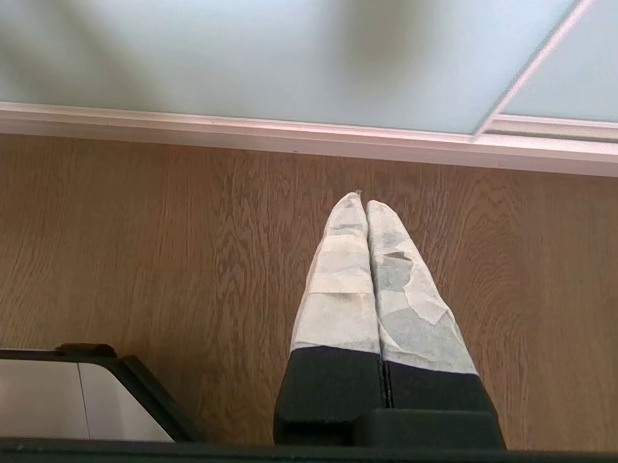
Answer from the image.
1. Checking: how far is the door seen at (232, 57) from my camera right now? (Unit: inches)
20.7 in
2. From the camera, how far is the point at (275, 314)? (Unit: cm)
70.0 cm
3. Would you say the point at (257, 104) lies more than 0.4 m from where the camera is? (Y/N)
Y
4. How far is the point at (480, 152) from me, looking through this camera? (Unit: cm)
71.0 cm
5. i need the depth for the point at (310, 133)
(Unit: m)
0.701 m
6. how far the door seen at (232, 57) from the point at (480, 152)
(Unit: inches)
17.5 in
